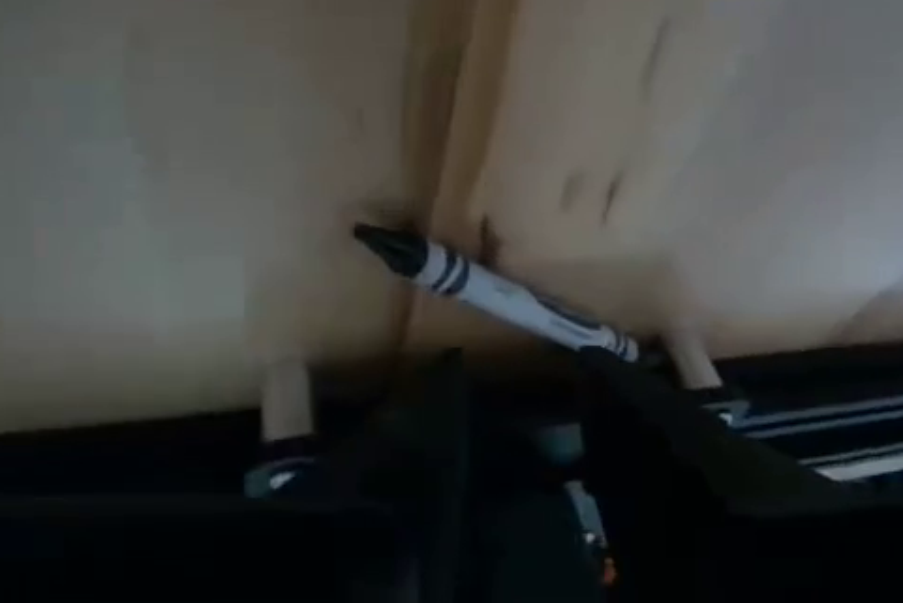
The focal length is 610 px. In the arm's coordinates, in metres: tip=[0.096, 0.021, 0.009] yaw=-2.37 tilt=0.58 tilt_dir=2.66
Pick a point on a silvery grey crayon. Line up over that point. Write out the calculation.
Silvery grey crayon: at (423, 262)
Where the gripper would land: (499, 300)
Offset right in the picture: about -0.014 m
Offset up in the picture: about 0.015 m
Picture right, in the arm's axes = (cos(yaw), sin(yaw)) = (cos(-2.37), sin(-2.37)) = (-0.717, -0.697)
Picture up, in the arm's axes = (-sin(yaw), cos(yaw)) = (0.697, -0.717)
Move = offset right * picture right + offset up * picture up = -0.014 * (-0.717, -0.697) + 0.015 * (0.697, -0.717) = (0.020, -0.001) m
New position = tip + move = (0.096, 0.021) + (0.020, -0.001) = (0.116, 0.020) m
Length of the move = sqrt(0.020^2 + (-0.001)^2) = 0.02002 m
Lined up to begin with (within 0.02 m)? 0.02002 >= 0.02, so no
